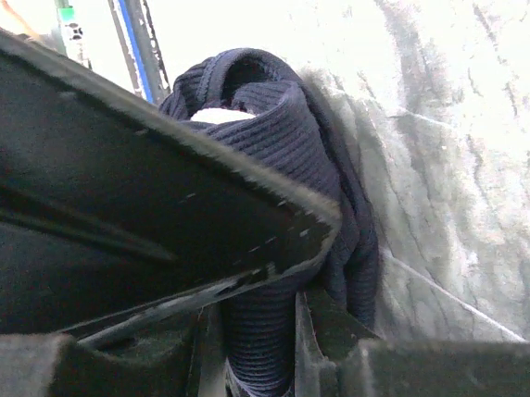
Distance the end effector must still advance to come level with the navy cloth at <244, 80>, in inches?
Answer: 1 inch from the fingertips.
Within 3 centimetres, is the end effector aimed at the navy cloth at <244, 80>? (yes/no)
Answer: no
